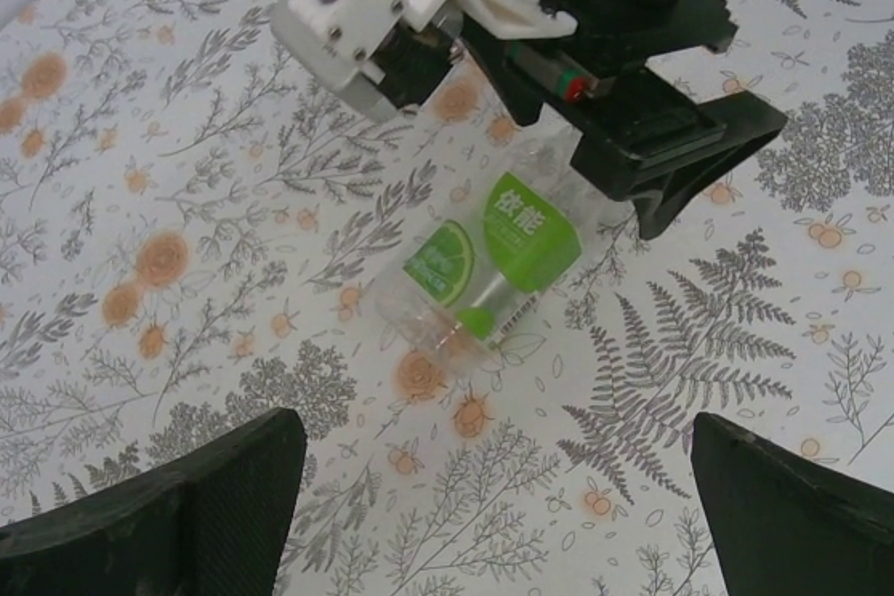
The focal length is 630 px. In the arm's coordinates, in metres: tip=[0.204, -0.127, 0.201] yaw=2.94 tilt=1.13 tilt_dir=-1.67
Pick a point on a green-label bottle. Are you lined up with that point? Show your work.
Green-label bottle: at (479, 263)
Going straight down, the gripper lands at: (576, 467)
Error right in the image ≈ -0.038 m
Error up in the image ≈ 0.094 m
Image right, in the arm's axes = (cos(yaw), sin(yaw)) = (cos(2.94), sin(2.94)) = (-0.980, 0.200)
Image up, in the arm's axes = (-sin(yaw), cos(yaw)) = (-0.200, -0.980)
Move = error right * image right + error up * image up = -0.038 * (-0.980, 0.200) + 0.094 * (-0.200, -0.980) = (0.018, -0.100) m
Goal = tip + move = (0.204, -0.127) + (0.018, -0.100) = (0.222, -0.227) m
Length of the move = sqrt(0.018^2 + (-0.100)^2) = 0.102 m
Lined up (within 0.02 m)? 0.102 >= 0.02, so no
